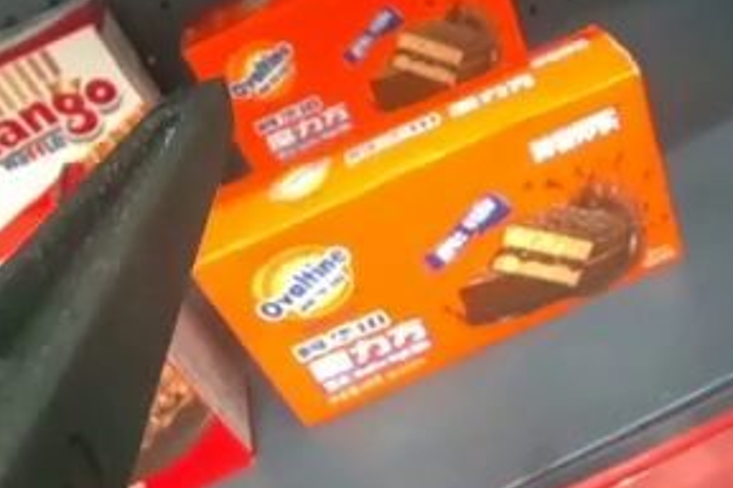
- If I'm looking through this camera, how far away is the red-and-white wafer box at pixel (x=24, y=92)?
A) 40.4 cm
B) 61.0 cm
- A) 40.4 cm
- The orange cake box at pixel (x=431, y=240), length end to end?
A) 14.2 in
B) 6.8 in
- B) 6.8 in
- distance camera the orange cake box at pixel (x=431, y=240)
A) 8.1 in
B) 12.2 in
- B) 12.2 in
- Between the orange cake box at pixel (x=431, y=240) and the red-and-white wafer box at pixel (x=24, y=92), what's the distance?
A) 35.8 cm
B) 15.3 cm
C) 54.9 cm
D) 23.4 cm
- D) 23.4 cm
